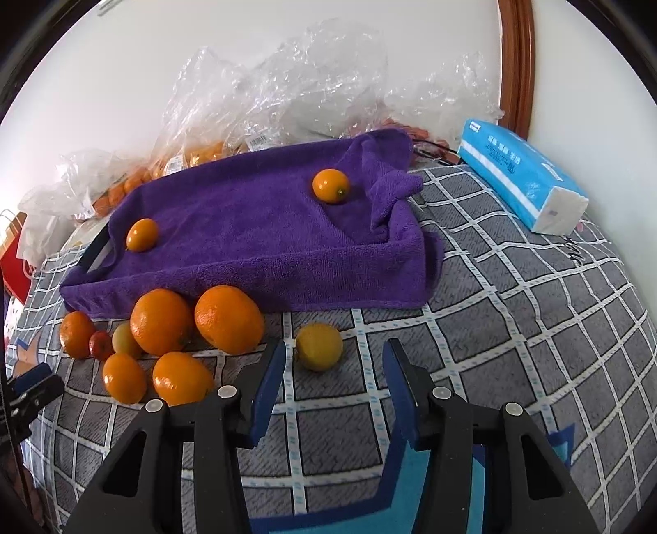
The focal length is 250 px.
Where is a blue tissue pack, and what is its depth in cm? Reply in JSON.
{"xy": [544, 197], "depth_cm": 15.1}
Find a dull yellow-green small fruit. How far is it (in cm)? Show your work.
Position in the image: (318, 340)
Edges: (319, 323), (319, 371)
Size in the image = 371 − 323 = 48 px
Real size ≈ 2.4 cm
Depth = focal length × real size / size in the image = 250 × 2.4 / 48 = 12.5 cm
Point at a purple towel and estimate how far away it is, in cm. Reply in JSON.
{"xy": [245, 221], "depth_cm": 21.9}
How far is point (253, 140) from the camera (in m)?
0.30
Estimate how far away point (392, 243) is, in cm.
13.3
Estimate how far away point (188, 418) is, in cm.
6.1
